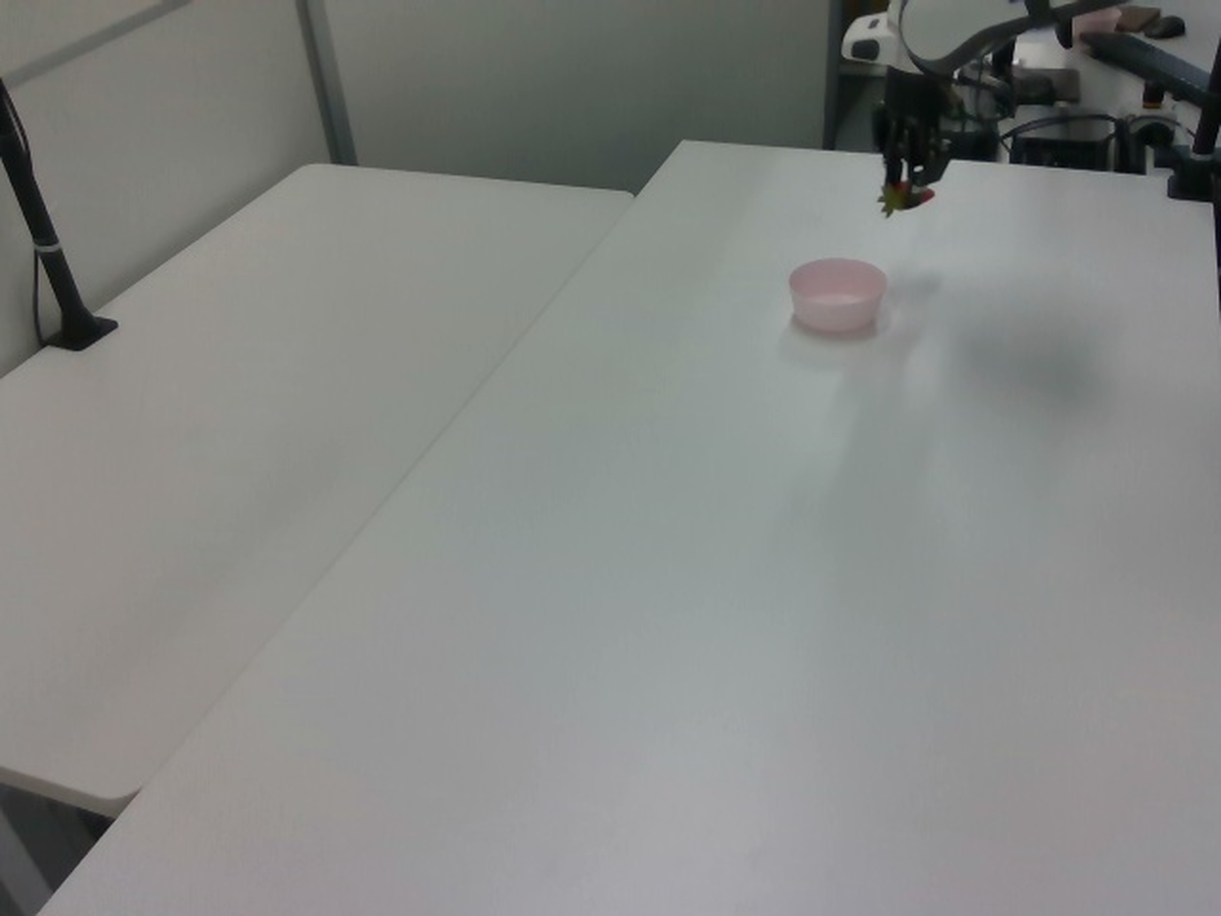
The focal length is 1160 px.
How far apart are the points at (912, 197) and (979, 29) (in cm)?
31.8
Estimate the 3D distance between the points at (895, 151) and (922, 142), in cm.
8.0
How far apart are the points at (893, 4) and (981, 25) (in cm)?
18.7
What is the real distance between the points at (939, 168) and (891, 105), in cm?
9.2
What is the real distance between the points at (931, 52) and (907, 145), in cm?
22.8
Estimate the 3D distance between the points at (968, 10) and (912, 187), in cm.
31.7
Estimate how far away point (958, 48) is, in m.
1.123
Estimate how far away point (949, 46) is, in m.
1.125
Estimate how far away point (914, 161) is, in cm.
136.9
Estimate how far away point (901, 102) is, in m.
1.316
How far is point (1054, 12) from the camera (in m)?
1.048
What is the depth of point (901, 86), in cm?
130.6
